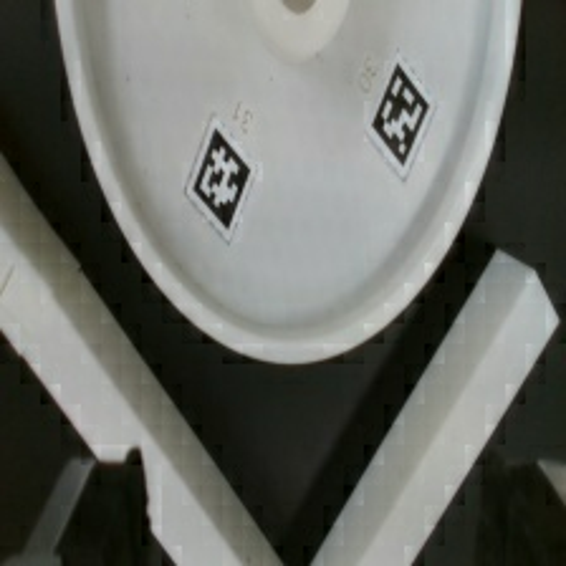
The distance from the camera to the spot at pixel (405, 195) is 20.0 cm.
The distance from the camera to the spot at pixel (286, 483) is 21.8 cm.
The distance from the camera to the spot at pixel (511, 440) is 22.8 cm.
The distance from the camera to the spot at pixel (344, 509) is 22.1 cm.
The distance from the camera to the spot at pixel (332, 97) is 19.1 cm.
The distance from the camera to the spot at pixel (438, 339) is 21.6 cm.
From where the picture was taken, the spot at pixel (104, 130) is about 17.9 cm away.
